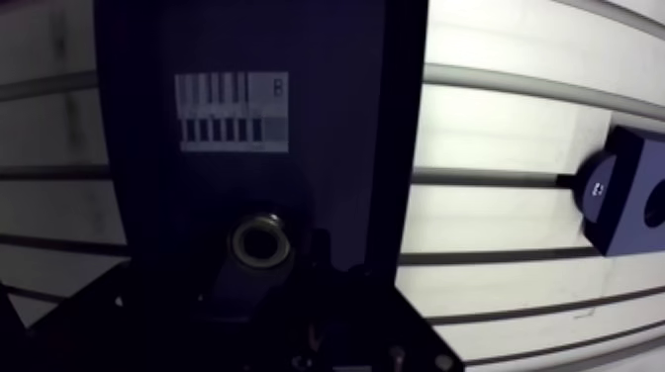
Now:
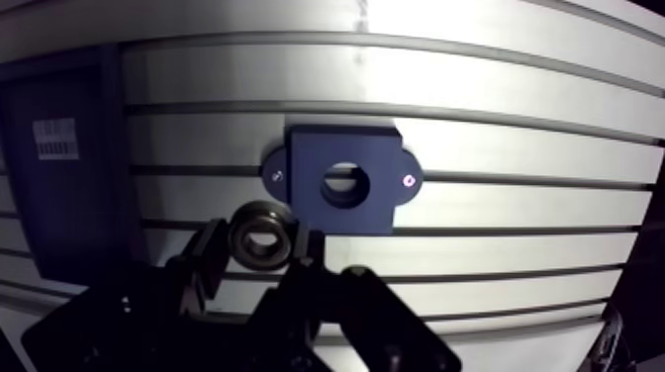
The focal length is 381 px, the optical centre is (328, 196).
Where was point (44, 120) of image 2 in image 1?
[208, 72]
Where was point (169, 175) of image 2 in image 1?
[454, 184]
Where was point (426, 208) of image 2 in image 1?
out of view
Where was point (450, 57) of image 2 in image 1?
out of view
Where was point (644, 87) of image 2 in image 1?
out of view
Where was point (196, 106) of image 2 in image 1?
[515, 83]
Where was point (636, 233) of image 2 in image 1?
out of view
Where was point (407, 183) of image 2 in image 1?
out of view
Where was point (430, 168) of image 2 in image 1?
out of view
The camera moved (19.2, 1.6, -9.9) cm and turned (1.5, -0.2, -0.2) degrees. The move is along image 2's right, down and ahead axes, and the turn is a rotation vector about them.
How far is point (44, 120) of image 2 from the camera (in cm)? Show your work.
In image 1: (208, 72)
Lens distortion: too large to triangulate
Estimated depth ~ 25.2 cm
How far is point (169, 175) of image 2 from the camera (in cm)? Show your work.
In image 1: (454, 184)
Lens distortion: too large to triangulate
Estimated depth ~ 28.6 cm
